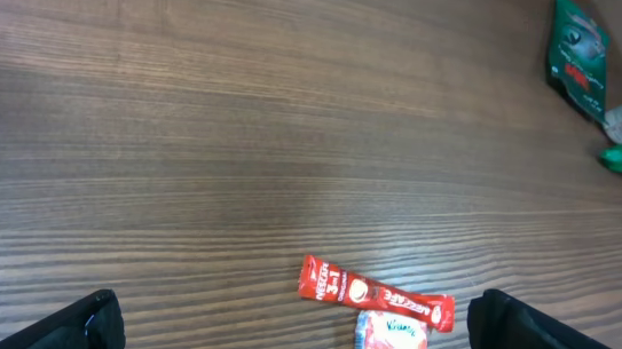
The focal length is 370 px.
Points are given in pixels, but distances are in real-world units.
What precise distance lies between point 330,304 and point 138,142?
0.646ft

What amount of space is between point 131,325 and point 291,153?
0.18 meters

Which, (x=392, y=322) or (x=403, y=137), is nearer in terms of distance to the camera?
(x=392, y=322)

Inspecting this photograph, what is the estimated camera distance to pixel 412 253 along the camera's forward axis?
0.35 m

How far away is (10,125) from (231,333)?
20.8 centimetres

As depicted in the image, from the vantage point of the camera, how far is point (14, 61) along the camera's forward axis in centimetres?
26.2

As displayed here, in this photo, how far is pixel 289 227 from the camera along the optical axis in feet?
1.01

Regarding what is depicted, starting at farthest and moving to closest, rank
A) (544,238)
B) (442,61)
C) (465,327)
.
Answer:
(442,61) > (544,238) > (465,327)

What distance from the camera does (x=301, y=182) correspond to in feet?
1.08

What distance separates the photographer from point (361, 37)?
0.44 metres

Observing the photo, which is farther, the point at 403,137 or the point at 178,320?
the point at 403,137

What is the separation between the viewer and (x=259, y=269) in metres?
0.28

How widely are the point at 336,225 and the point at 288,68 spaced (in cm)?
16.4

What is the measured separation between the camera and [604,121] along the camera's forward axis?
24.09 inches

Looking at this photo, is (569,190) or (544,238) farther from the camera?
(569,190)

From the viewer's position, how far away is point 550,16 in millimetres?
699

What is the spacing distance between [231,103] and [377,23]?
0.24m

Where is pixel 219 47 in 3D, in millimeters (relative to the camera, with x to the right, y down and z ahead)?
(-86, -118, 345)

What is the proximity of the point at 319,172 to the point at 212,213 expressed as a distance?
0.11 meters

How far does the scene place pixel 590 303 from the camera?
17.25 inches

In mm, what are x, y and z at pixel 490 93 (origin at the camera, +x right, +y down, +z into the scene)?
(247, -112, 514)

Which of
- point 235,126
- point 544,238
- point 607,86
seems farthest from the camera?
point 607,86

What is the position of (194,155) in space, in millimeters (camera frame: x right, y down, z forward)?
(-94, -15, 295)
